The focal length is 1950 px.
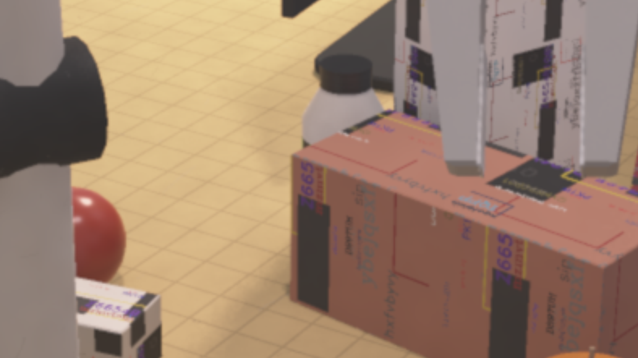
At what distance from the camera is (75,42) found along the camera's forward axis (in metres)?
0.809

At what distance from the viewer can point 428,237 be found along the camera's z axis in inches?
38.81

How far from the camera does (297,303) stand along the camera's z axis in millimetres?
1067

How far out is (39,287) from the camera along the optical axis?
2.705 ft

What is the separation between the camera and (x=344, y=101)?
1093 mm

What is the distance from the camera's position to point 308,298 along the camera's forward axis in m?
1.059
